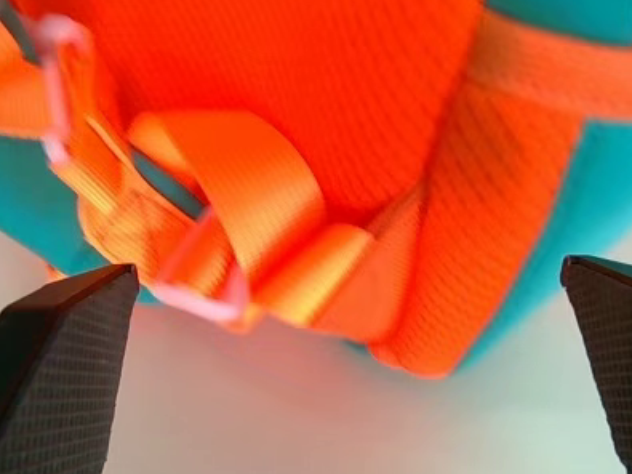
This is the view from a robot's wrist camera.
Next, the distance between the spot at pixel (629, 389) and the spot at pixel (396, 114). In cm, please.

5.3 centimetres

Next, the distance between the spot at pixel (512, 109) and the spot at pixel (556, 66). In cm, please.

0.9 centimetres

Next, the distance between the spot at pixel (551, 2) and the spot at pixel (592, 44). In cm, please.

0.9 centimetres

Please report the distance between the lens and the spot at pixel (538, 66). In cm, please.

9.1 centimetres

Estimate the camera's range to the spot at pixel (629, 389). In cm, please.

8.5 centimetres

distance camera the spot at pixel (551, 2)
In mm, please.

87 millimetres

